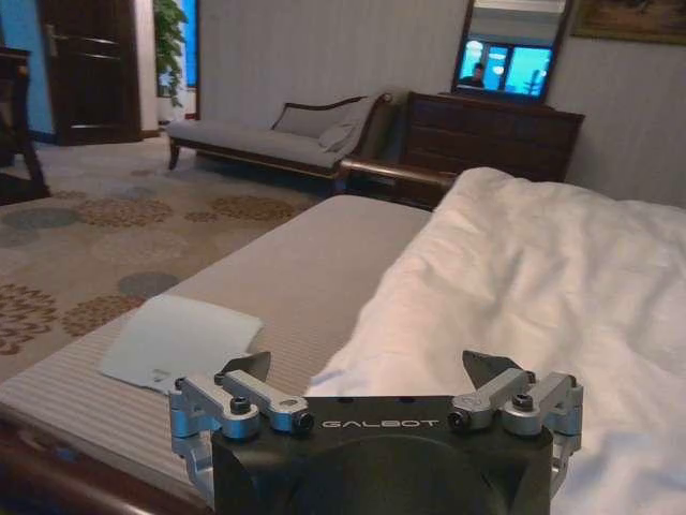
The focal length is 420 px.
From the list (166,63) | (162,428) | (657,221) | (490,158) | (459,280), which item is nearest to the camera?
(162,428)

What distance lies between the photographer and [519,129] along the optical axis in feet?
8.979

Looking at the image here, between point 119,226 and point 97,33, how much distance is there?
242.3 centimetres

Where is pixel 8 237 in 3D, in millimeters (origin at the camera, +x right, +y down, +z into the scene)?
(-1518, -115, 1886)

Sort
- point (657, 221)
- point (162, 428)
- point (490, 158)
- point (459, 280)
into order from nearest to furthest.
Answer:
point (162, 428) < point (459, 280) < point (657, 221) < point (490, 158)

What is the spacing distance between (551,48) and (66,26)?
3.693 meters

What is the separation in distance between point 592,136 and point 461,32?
3.963ft

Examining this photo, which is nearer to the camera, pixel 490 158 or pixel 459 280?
pixel 459 280

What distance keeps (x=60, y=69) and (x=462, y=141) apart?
322.4 centimetres

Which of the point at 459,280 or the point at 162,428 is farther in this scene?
the point at 459,280

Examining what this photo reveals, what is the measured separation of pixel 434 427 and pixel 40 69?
4.323 metres

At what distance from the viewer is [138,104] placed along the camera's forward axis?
13.359 ft

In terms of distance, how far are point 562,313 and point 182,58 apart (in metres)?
5.074

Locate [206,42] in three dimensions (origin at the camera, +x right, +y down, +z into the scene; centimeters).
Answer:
(-121.7, -193.1, 367.7)

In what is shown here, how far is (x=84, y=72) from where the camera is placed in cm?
355.2

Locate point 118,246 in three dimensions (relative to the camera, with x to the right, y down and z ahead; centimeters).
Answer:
(-105.4, -7.9, 195.5)

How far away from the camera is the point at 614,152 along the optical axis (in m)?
3.014

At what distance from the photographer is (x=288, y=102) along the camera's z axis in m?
3.626

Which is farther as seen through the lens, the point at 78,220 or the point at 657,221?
the point at 78,220

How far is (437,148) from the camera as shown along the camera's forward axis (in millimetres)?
2943

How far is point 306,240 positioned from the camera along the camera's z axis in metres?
1.169

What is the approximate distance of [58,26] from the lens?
3288 mm

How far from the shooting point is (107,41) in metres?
3.651
